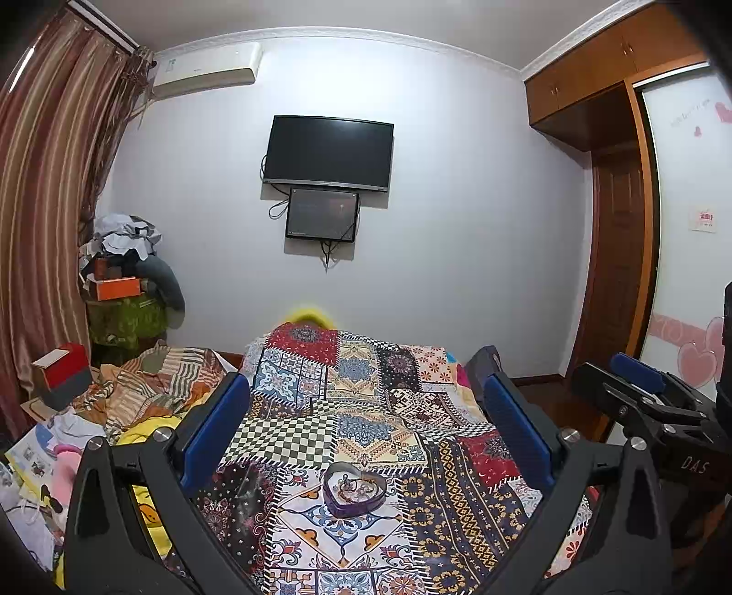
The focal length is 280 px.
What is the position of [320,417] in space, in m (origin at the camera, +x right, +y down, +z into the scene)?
(-0.097, 0.255, 0.542)

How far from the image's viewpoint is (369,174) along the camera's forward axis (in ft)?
4.88

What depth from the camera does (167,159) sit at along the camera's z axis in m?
1.37

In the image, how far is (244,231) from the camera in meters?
1.54

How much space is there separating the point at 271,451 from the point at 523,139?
88.35 inches

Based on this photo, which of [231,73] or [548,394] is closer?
[231,73]

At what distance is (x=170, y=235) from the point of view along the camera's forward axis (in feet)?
4.83

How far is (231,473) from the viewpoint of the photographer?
36.4cm

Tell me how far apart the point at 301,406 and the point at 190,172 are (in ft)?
5.30

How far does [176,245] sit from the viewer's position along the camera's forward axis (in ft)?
4.88

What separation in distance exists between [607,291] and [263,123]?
263.1 cm

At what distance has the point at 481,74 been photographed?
1.46 meters

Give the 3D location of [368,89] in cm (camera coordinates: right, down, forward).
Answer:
(0.8, -130.8, 143.8)

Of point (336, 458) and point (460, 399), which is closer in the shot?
point (336, 458)

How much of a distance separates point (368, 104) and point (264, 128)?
66.3 cm

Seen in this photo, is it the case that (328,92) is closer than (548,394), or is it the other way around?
(328,92)

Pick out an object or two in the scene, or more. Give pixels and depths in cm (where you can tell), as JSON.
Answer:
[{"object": "patchwork bedspread", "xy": [357, 403]}, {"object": "purple heart-shaped box", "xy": [353, 491], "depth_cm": 35.4}, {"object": "wardrobe", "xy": [618, 256]}]

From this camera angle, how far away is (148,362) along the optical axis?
0.91m
